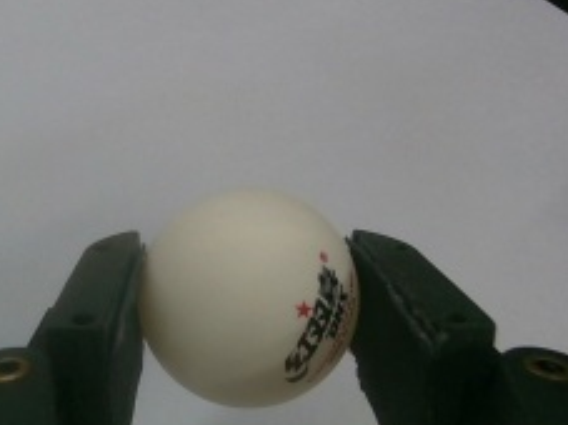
depth from camera for pixel [81, 138]
I need it in cm.
Answer: 24.7
How far away from the viewer does pixel [556, 111] sit in cm?
Answer: 37.9
If I'm looking through this camera, how far away is pixel [58, 43] in cm?
Answer: 28.2
